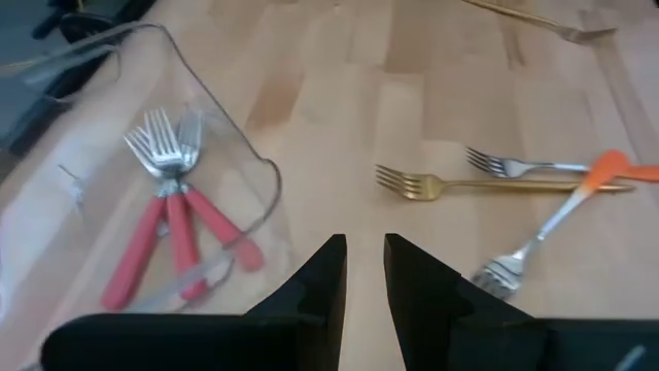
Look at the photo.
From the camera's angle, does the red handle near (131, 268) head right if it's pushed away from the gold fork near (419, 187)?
No.
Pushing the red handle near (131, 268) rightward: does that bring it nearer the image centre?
Yes.
